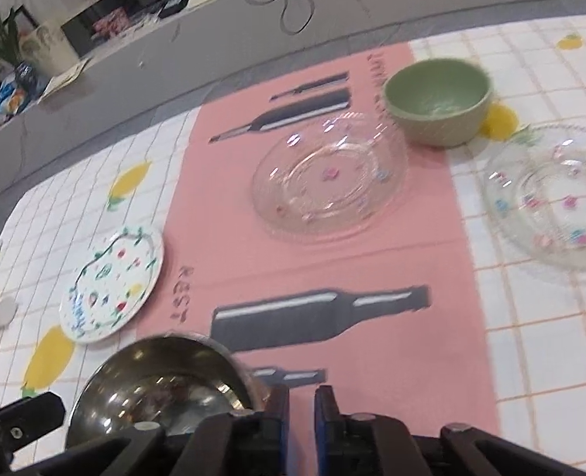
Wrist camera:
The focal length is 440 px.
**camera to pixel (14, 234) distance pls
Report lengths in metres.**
0.647 m

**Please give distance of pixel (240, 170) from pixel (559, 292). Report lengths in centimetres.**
33.7 cm

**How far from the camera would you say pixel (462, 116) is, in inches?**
12.9 in

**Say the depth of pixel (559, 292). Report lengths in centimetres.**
26.0 cm

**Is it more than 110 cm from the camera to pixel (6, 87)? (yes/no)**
yes

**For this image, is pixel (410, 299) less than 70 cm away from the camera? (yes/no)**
yes

